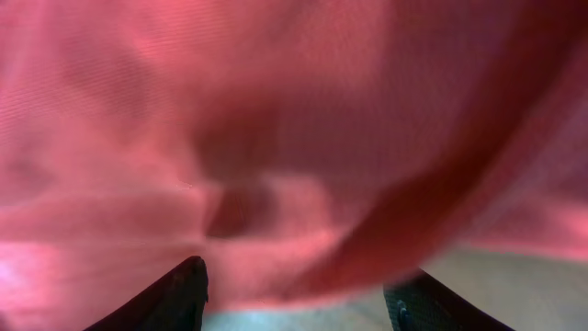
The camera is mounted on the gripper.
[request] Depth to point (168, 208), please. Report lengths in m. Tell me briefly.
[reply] Looking through the camera, point (168, 208) is about 0.101 metres away.
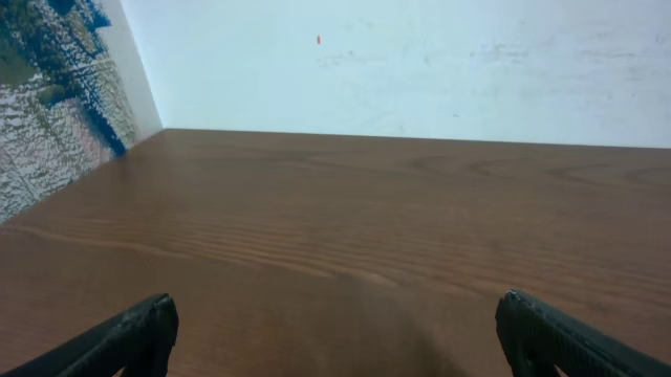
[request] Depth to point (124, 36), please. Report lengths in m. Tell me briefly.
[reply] Looking through the camera, point (124, 36) is about 0.615 metres away.
